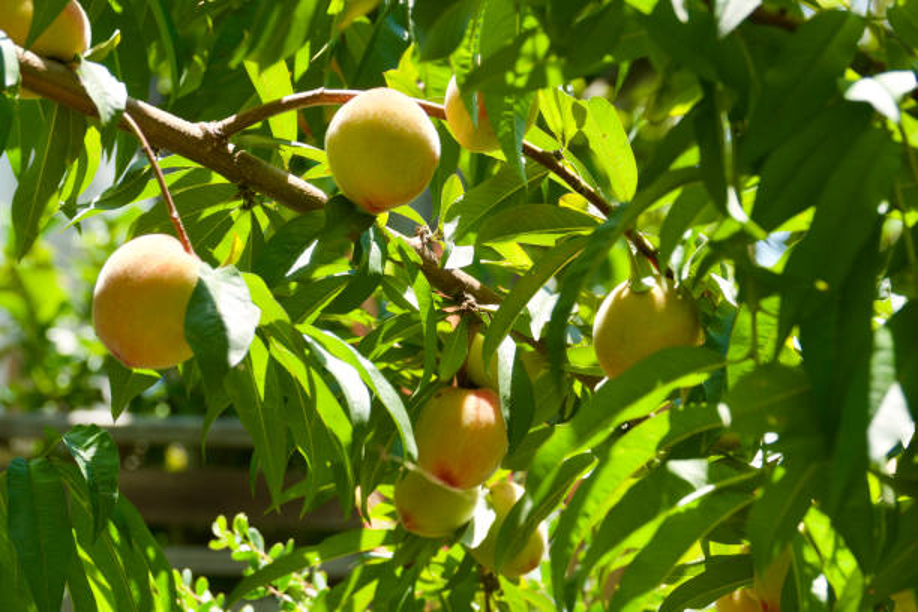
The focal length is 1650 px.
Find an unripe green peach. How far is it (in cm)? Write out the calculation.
Pixel: (146, 302)
Endpoints: (138, 366), (153, 234)
Size in the image = √((153 − 138)² + (366 − 234)²) = 133 px
Real size ≈ 6.0 cm
Distance = focal length × real size ÷ size in the image = 1650 × 6.0 ÷ 133 = 74.4 cm
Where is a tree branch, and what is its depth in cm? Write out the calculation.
Pixel: (224, 155)
Endpoints: (17, 56), (498, 299)
Size in the image = √((498 − 17)² + (299 − 56)²) = 539 px
Real size ≈ 28.7 cm
Distance = focal length × real size ÷ size in the image = 1650 × 28.7 ÷ 539 = 87.9 cm
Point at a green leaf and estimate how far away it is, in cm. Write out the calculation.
Pixel: (624, 402)
Endpoints: (527, 480), (707, 350)
Size in the image = √((707 − 527)² + (480 − 350)²) = 222 px
Real size ≈ 9.4 cm
Distance = focal length × real size ÷ size in the image = 1650 × 9.4 ÷ 222 = 69.9 cm
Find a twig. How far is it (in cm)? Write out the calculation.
Pixel: (434, 110)
Endpoints: (213, 123), (654, 249)
Size in the image = √((654 − 213)² + (249 − 123)²) = 459 px
Real size ≈ 24.3 cm
Distance = focal length × real size ÷ size in the image = 1650 × 24.3 ÷ 459 = 87.4 cm
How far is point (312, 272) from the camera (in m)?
0.935
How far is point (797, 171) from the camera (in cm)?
65.6
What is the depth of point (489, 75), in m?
0.699
